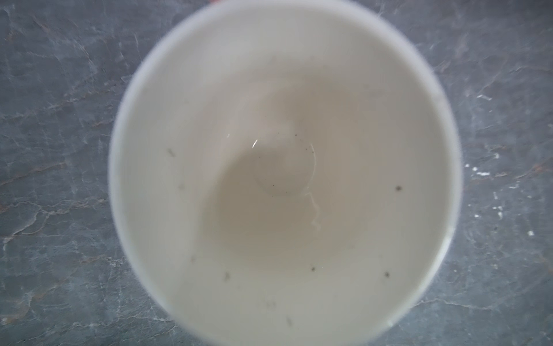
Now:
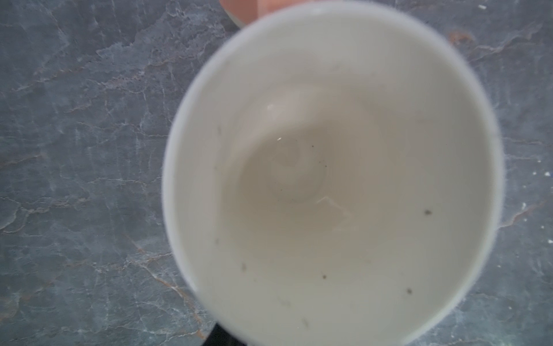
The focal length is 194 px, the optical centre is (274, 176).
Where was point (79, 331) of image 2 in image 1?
[91, 325]
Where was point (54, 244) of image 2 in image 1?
[71, 242]
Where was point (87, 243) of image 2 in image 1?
[104, 239]
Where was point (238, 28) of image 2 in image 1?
hidden
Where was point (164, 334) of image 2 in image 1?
[173, 320]
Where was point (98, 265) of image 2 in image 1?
[113, 259]
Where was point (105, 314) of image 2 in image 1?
[117, 306]
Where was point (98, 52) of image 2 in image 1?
[122, 78]
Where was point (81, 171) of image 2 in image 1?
[101, 175]
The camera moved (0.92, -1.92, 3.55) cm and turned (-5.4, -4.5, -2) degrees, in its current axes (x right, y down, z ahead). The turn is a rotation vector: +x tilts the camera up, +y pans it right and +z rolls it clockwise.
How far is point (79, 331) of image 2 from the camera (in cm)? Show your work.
Same point in image 1: (91, 325)
Lens distortion: small, but non-square pixels can throw off triangulation
Estimated depth ≈ 16.3 cm
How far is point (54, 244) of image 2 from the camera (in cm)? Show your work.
Same point in image 1: (71, 242)
Lens distortion: small
Corrected for the turn = (71, 242) rotated by (5.4, 4.5, 2) degrees = (103, 212)
Parallax in x = 103 - 54 = 49 px
Pixels from centre = 103 - 274 = -171 px
Depth = (focal length × move right - pixels from centre × move ahead) / parallax = (194 × 0.92 - (-171) × 3.55) / 49 = (178.48 - (-607.05)) / 49 = 785.53 / 49 = 16.0 cm
